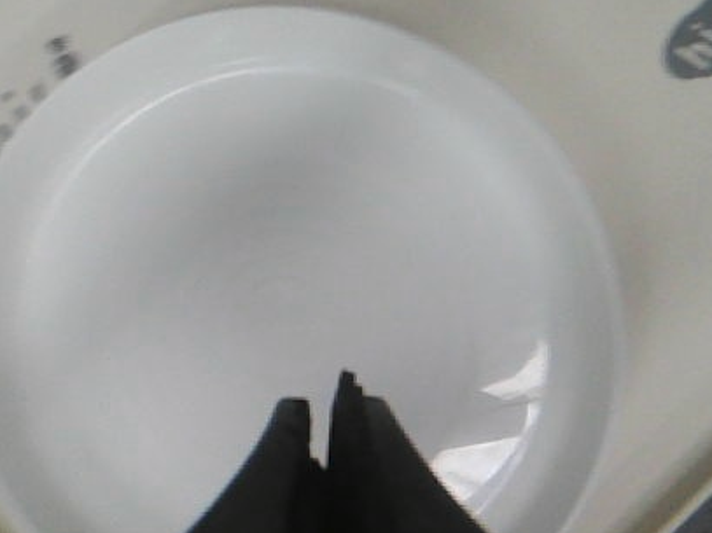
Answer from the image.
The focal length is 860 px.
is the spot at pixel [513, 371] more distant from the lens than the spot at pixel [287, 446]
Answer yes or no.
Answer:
Yes.
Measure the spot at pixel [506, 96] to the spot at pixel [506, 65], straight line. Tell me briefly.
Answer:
~0.022m
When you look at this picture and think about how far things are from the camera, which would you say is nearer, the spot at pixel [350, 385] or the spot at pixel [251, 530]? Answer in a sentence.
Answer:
It's the spot at pixel [251, 530].
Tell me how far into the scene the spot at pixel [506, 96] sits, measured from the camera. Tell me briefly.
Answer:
Depth: 0.234m.
